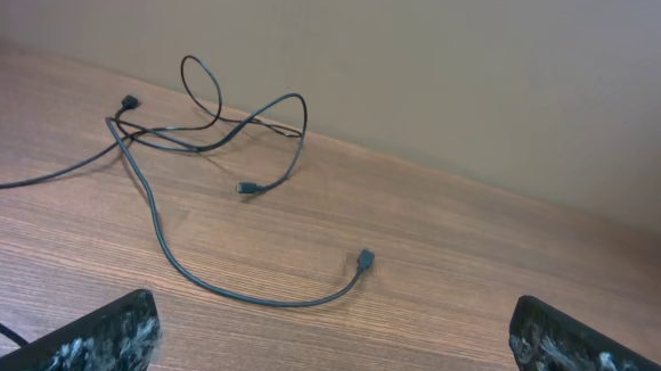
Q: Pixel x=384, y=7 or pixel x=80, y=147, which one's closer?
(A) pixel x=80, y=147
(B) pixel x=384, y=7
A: A
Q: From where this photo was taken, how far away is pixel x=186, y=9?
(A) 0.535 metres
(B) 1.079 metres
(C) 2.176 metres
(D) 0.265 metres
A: A
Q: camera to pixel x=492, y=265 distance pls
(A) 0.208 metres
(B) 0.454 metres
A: B
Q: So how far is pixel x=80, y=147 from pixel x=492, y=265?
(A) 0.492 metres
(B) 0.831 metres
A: A
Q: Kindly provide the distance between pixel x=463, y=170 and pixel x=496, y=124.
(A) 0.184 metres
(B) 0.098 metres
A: B
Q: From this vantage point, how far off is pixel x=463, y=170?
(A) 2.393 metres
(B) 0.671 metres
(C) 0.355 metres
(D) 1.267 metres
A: B
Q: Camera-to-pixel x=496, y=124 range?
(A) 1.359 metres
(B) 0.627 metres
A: B
